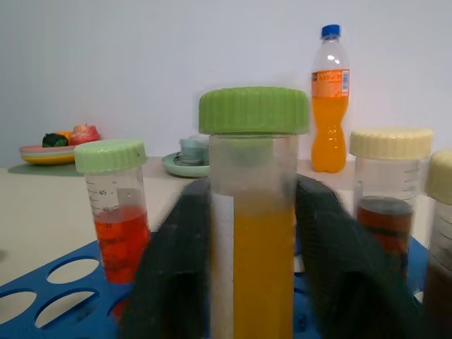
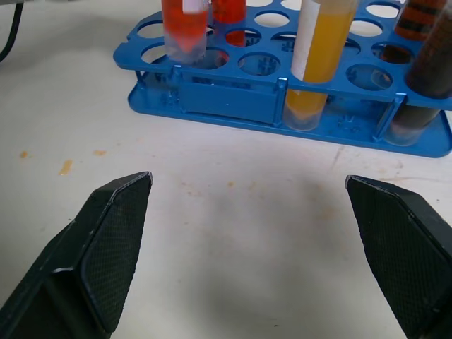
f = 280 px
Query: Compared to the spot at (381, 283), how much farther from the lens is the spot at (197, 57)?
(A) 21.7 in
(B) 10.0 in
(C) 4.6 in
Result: C
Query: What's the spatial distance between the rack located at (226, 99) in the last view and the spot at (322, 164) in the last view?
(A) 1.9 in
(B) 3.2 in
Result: B
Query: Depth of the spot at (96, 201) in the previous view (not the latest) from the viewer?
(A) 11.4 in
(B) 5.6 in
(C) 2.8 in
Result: B
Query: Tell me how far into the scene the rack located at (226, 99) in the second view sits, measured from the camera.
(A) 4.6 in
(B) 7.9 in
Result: B
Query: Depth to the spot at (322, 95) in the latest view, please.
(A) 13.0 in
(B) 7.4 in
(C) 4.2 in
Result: B
